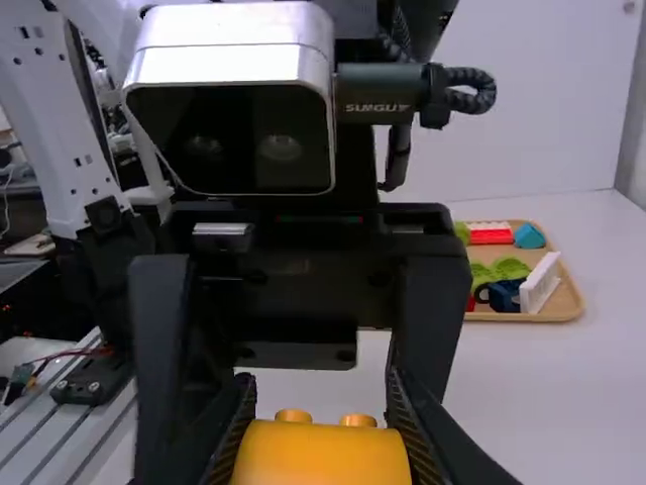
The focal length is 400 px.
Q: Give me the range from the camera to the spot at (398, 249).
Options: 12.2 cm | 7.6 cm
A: 12.2 cm
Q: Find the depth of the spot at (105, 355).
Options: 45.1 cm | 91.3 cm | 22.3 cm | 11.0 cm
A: 45.1 cm
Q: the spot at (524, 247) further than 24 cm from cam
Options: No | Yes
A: Yes
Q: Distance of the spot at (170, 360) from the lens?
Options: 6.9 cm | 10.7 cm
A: 10.7 cm
